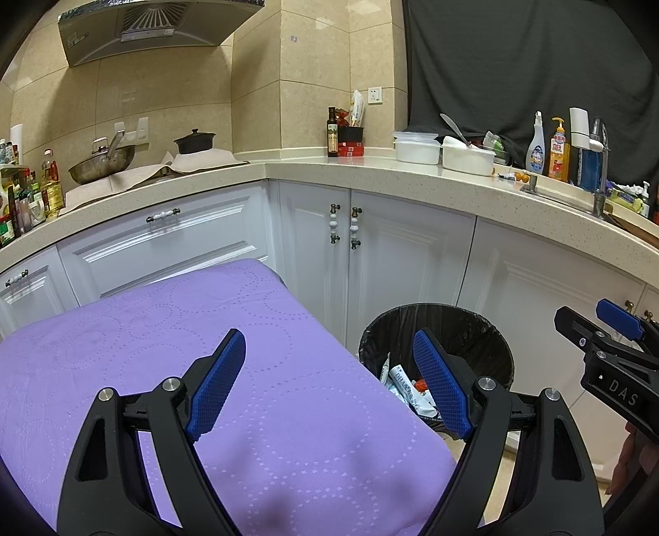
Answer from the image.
In camera coordinates, the purple-covered table located at (164, 330) has a depth of 31.1 centimetres.
Between point (373, 101) and point (230, 349), the one closer to the camera is point (230, 349).
The scene depth at point (428, 259) is 57.3 centimetres.
Comparing point (360, 429) with point (340, 209), the nearer to the camera is point (360, 429).
From point (505, 263) to the purple-covered table located at (164, 330) it is 62.7 centimetres.
